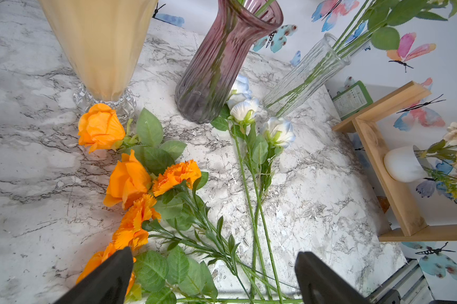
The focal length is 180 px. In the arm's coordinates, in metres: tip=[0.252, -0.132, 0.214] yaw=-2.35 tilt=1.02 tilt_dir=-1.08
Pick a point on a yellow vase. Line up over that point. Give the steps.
Yellow vase: pixel (100, 47)
Spot straight below the gripper: (155, 257)
Error right in the picture ~ -0.102 m
Error up in the picture ~ 0.179 m
Picture right, in the arm's axes = (cos(yaw), sin(yaw)) = (cos(-2.35), sin(-2.35)) = (-0.703, -0.711)
Picture up, in the arm's axes = (-sin(yaw), cos(yaw)) = (0.711, -0.703)
Move = error right * picture right + error up * picture up = -0.102 * (-0.703, -0.711) + 0.179 * (0.711, -0.703) = (0.199, -0.053) m
Goal = tip + move = (0.252, -0.132) + (0.199, -0.053) = (0.451, -0.185) m
Distance to move = sqrt(0.199**2 + (-0.053)**2) = 0.206 m
Lined up before the move (within 0.02 m)? 0.206 >= 0.02, so no
